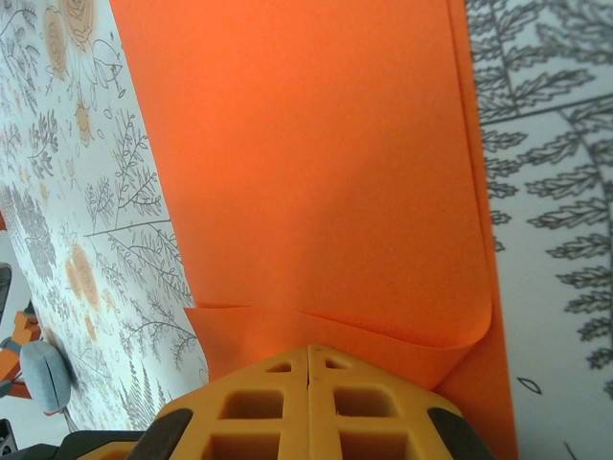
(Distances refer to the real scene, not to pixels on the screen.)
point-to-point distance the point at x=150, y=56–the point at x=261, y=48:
5.2 cm
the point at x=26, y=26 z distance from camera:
19.6 cm
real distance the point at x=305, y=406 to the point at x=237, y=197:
5.6 cm
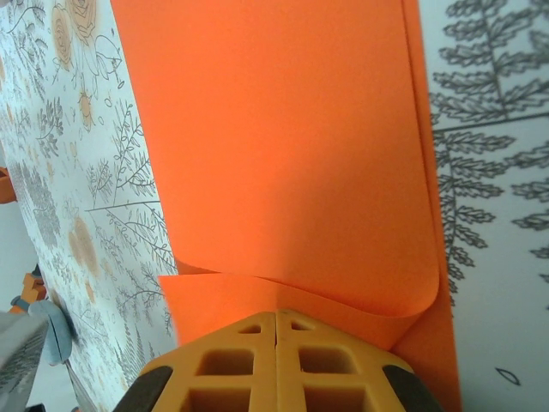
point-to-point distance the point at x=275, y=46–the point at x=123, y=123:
9.4 cm
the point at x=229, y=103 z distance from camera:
8.6 cm
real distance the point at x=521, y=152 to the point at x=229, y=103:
6.4 cm
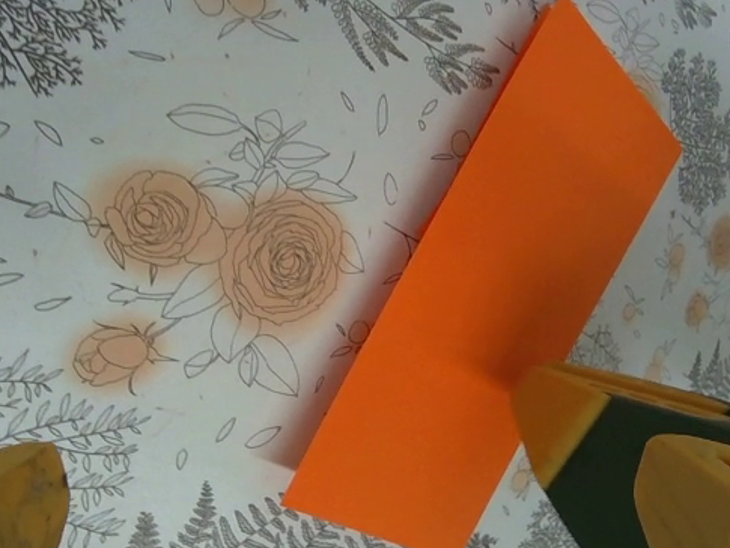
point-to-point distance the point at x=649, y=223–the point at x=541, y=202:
8.9 cm
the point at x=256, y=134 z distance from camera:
17.1 cm
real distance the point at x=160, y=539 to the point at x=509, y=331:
14.0 cm
